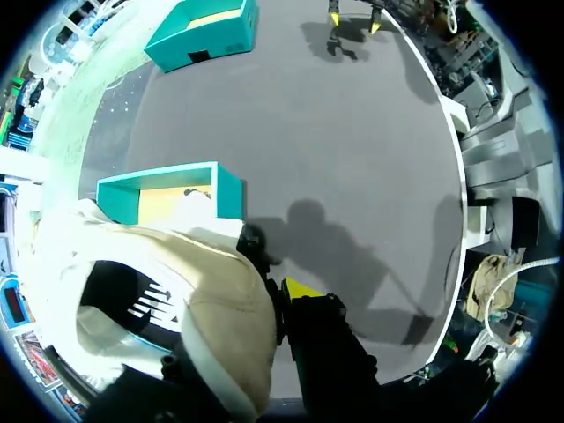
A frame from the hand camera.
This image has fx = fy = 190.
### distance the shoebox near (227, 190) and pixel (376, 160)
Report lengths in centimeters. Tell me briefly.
Roughly 31.6 centimetres in a straight line.

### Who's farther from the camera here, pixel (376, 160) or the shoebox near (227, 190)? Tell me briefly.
I think pixel (376, 160).

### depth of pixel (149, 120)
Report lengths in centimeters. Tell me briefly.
Somewhere near 39.7 centimetres.

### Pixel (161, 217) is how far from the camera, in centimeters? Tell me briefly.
Around 38.0 centimetres.

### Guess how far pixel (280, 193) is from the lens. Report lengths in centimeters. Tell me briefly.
Depth: 36.9 centimetres.

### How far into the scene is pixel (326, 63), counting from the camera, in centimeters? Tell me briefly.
Roughly 37.2 centimetres from the viewpoint.

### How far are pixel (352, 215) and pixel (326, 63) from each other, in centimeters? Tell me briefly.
Straight line: 40.5 centimetres.

